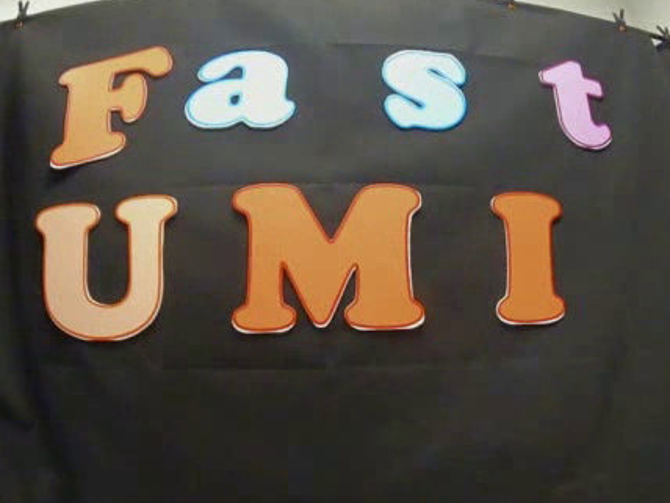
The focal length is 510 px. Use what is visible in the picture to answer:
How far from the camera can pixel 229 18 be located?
1.274m

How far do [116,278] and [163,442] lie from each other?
42.9cm

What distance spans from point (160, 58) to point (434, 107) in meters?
0.719

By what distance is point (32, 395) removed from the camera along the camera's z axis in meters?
1.106

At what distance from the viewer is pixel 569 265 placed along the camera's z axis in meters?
1.089

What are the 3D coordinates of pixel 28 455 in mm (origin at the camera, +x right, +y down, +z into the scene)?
(-830, 569, 1079)

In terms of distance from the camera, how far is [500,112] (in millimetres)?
1190

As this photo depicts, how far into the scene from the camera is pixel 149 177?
1.113m

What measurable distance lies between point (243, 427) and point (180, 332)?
0.265 meters

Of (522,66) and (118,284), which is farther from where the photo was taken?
(522,66)

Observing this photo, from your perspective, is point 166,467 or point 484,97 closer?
point 166,467

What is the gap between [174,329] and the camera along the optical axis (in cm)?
104.5

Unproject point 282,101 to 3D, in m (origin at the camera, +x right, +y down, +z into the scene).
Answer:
(-0.129, -0.415, 1.177)

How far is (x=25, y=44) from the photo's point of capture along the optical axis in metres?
1.228

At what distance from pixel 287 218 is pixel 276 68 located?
0.471 meters

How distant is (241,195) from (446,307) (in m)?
0.518

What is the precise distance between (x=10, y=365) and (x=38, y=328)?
0.151 meters

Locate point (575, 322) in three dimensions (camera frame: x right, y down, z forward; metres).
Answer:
(0.539, 0.169, 1.054)

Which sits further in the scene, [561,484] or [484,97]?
[484,97]

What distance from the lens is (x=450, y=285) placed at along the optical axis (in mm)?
1064

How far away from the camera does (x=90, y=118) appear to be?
1160mm
